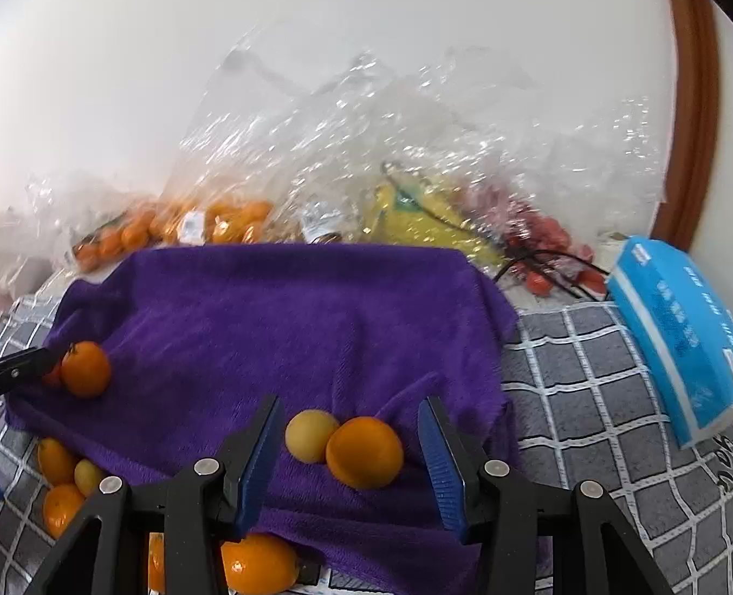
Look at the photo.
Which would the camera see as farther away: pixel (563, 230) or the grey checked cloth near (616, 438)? Pixel (563, 230).
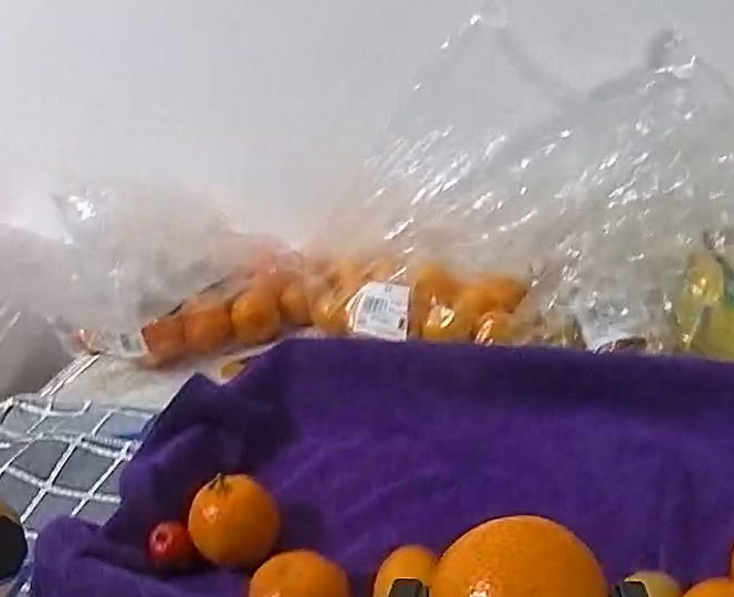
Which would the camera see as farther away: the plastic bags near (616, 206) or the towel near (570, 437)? The plastic bags.
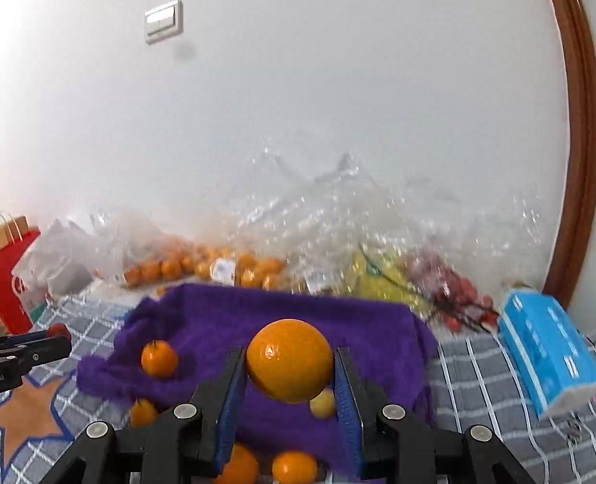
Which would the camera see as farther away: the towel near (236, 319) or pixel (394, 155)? Pixel (394, 155).
